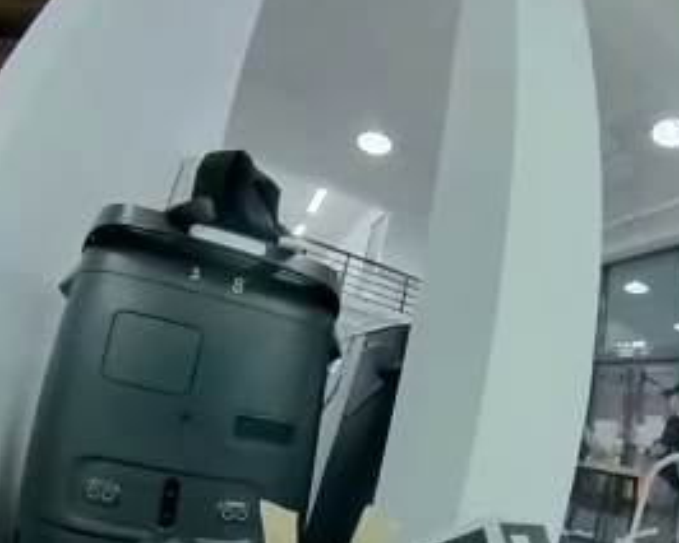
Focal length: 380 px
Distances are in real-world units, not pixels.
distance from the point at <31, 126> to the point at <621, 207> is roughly 6.79 metres
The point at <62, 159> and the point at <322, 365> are 0.71 metres apart.
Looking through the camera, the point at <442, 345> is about 0.57 metres away.
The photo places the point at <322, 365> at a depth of 0.78 metres.
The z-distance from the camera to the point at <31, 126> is 0.59 metres.
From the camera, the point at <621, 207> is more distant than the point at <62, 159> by 4.58 metres.
